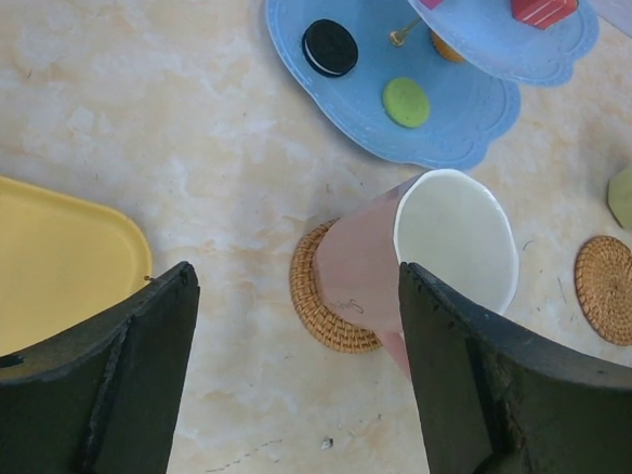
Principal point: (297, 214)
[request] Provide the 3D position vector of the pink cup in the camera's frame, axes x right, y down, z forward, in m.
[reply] (0.081, 0.006, 0.277)
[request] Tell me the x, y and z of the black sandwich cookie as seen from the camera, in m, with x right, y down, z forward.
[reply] (0.025, -0.133, 0.368)
